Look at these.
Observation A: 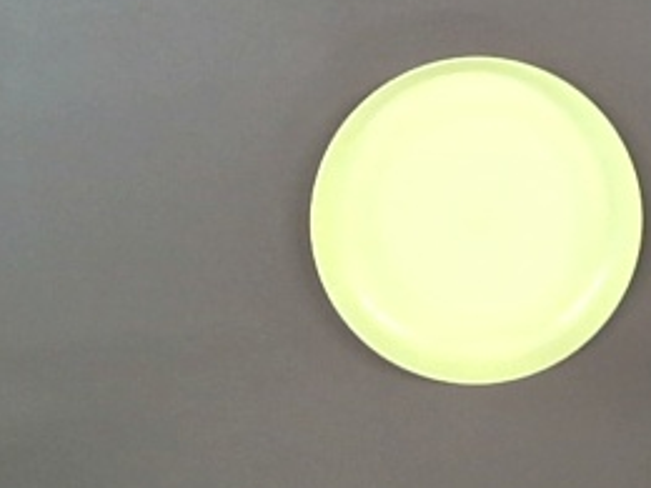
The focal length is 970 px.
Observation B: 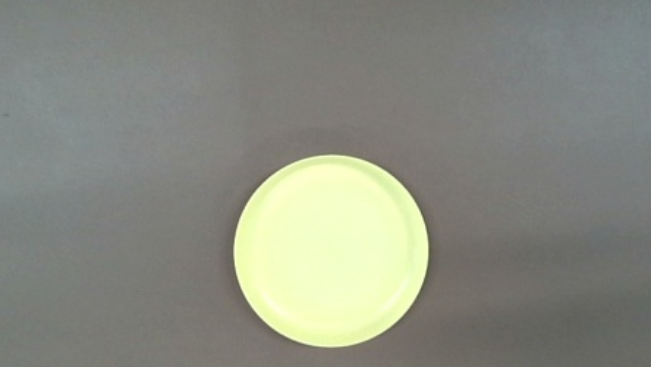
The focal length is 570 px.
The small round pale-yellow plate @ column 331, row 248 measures 18.6 cm across.
